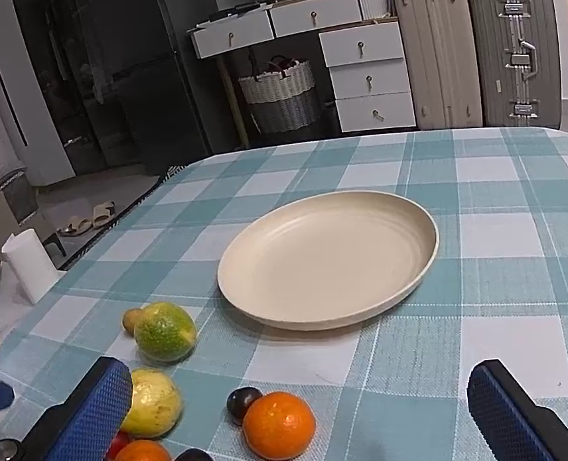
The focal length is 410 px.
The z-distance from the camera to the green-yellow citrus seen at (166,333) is thirty-three centimetres.
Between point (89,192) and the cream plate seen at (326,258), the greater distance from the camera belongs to point (89,192).
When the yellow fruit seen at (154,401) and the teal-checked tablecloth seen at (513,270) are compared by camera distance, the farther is the teal-checked tablecloth.
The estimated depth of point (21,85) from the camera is two hundred eighty-two centimetres.
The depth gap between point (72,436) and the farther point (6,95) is two hundred eighty-five centimetres.
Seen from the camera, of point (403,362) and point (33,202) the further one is point (33,202).
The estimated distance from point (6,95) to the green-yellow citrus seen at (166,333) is three hundred seventy-nine centimetres.
